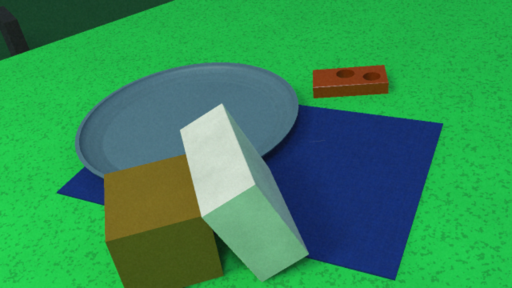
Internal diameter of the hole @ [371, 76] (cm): 2 cm
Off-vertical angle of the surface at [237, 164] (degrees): 68°
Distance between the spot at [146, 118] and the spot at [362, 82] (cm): 27 cm
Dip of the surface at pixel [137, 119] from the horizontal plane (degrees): 0°
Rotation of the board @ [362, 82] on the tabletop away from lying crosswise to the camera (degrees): 5°
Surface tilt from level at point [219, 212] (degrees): 89°
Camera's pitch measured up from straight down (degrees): 55°
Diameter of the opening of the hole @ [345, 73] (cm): 2 cm
